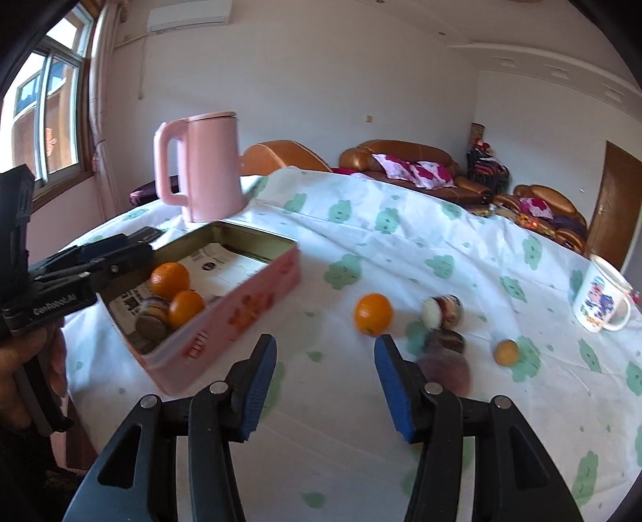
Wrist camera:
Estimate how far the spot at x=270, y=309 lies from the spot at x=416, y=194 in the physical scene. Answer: About 34.3 cm.
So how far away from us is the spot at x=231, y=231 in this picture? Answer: About 31.9 cm.
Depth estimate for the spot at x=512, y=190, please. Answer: About 306.6 cm.
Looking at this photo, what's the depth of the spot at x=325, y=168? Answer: About 129.5 cm.
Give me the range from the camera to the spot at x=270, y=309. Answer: About 24.2 cm.
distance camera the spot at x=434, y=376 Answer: About 13.6 cm.
